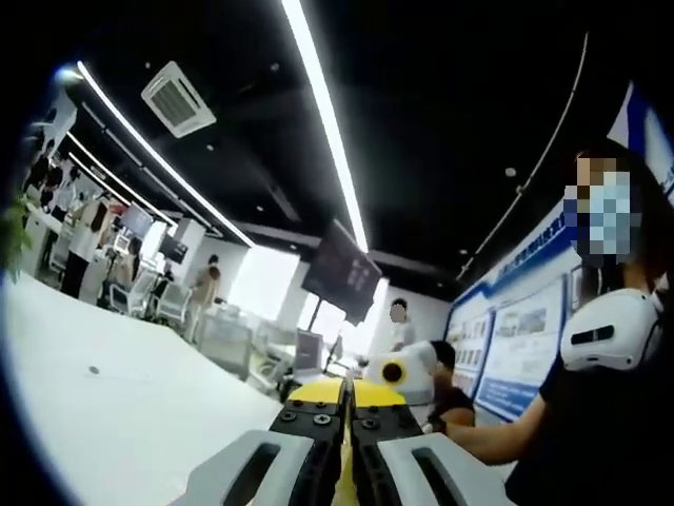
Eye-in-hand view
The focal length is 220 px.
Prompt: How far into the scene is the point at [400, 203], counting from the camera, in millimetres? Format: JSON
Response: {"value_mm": 2704}

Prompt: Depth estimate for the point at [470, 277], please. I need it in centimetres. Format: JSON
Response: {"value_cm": 362.7}

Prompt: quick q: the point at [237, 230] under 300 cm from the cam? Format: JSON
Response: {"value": false}

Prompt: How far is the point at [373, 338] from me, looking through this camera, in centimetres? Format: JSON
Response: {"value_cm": 451.8}

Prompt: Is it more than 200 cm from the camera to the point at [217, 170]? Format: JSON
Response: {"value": true}

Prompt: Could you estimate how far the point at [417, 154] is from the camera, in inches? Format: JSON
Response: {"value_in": 73.9}

